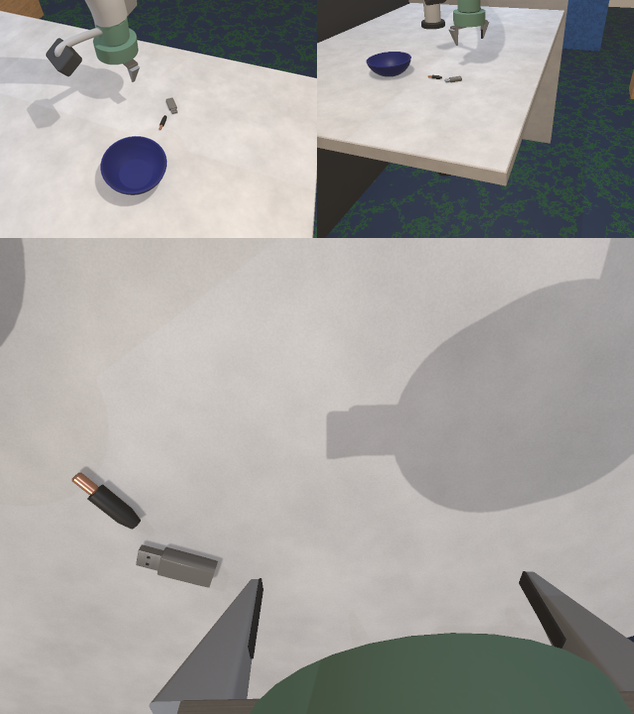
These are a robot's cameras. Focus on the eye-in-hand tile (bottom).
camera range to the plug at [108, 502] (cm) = 18.3
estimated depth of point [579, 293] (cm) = 13.8
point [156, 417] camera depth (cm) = 16.8
